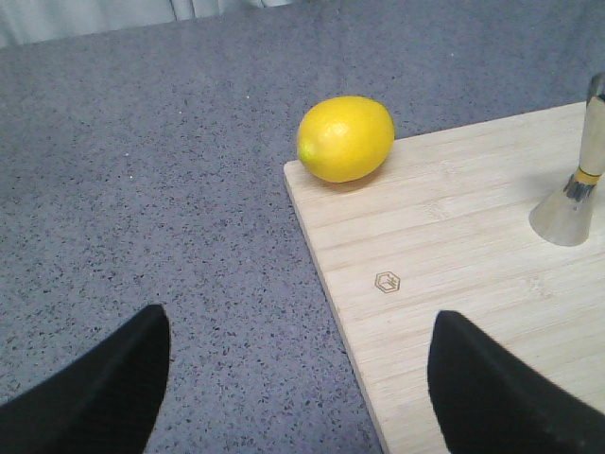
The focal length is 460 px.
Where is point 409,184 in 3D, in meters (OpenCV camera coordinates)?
(0.087, -0.019, 0.378)

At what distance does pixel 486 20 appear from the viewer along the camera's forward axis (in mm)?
603

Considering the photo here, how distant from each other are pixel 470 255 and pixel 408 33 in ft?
1.170

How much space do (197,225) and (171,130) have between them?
0.132 metres

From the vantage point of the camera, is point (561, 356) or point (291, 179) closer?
point (561, 356)

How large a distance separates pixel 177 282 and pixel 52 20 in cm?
43.0

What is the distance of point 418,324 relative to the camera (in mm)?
294

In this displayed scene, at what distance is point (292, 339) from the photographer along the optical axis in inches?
12.14

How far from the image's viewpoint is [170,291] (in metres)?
0.335

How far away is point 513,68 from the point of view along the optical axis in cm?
52.5

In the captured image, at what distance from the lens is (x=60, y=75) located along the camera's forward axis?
20.93 inches

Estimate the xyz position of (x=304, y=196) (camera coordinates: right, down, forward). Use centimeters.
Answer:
(0.1, -0.9, 37.0)

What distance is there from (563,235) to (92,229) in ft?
1.170

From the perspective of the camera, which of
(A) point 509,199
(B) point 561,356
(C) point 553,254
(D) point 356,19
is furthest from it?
(D) point 356,19

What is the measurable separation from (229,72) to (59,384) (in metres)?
0.491

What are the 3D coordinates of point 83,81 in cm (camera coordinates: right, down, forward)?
(-24.4, -14.0, 52.2)

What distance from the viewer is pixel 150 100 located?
0.496m

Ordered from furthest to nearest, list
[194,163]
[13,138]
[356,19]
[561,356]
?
[356,19]
[13,138]
[194,163]
[561,356]

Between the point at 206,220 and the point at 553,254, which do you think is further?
the point at 206,220

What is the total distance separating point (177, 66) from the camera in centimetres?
54.1

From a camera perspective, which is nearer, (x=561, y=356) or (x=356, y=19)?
(x=561, y=356)

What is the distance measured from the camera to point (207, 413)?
27.8 cm

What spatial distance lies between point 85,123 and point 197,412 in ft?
1.059
